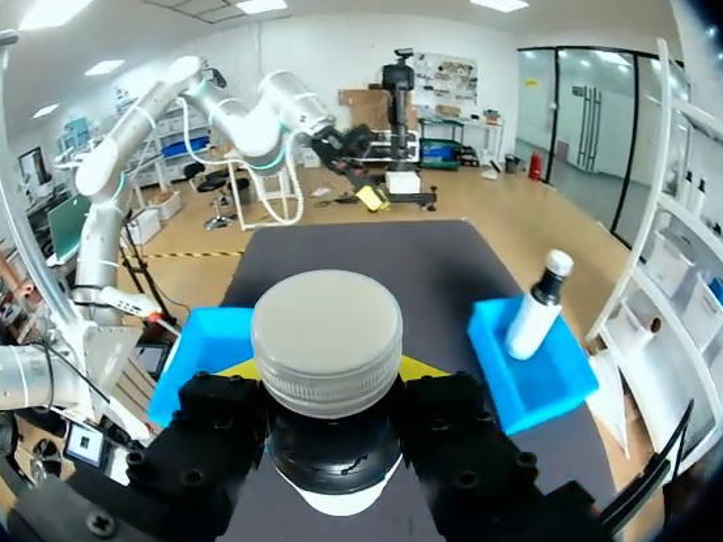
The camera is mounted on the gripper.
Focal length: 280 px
Estimate depth: point (420, 43). (in metres) A rough figure will do. Digits only. -> 3.1
Given point (519, 340) and point (466, 216), return the one farther from the camera. -> point (466, 216)
Is point (251, 131) located more distant from the camera compared to point (345, 120)? (Y/N) -> N
